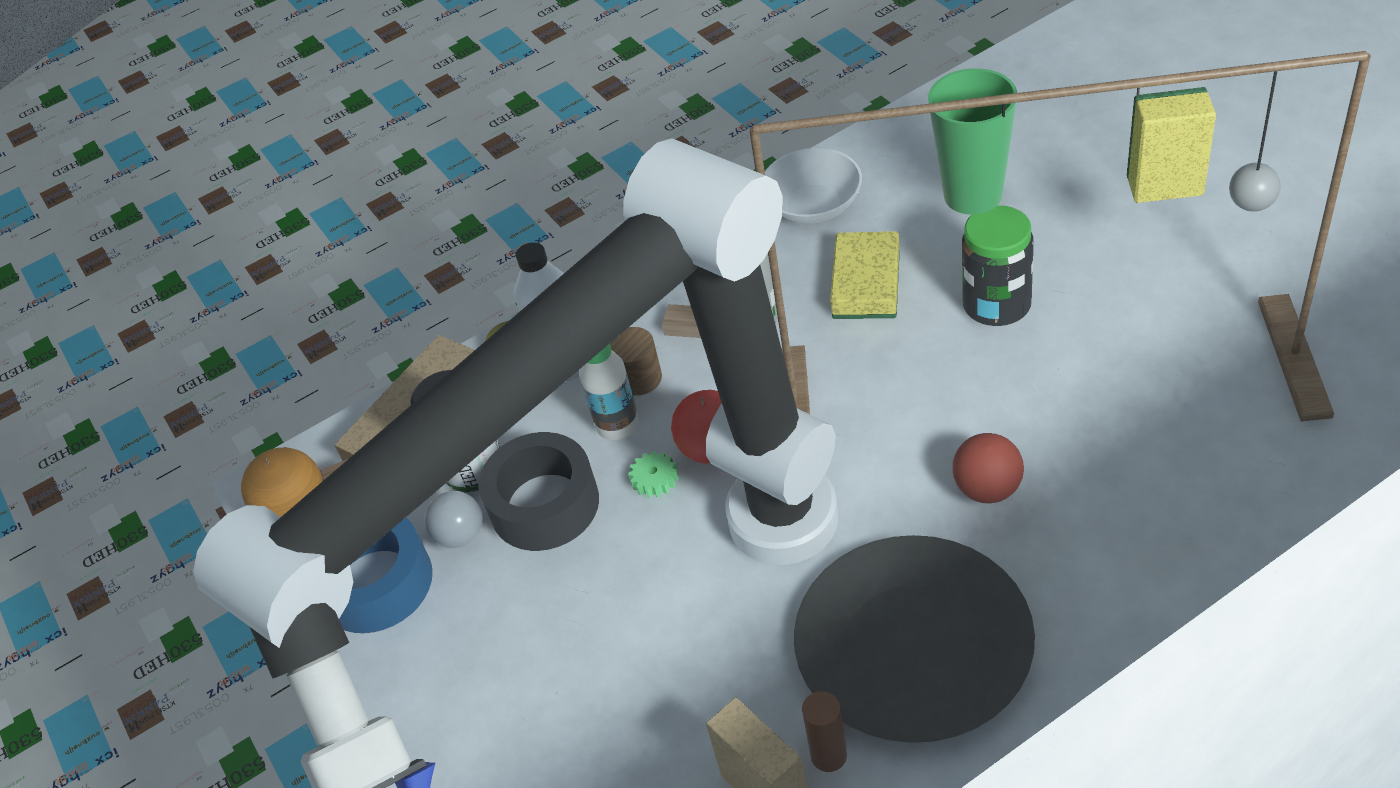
In this picture, how far from the camera is pixel x=972, y=633? No need to be exact. Don't use digits.

One hundred thirty-three centimetres.

What's the z-distance of the cup at x=972, y=143 from the camera? No need to be exact. Don't use digits.

One hundred twenty-six centimetres.

How far into the scene is pixel x=994, y=703, counting from the camera? No need to be exact. Don't use digits.

One hundred twenty-seven centimetres.

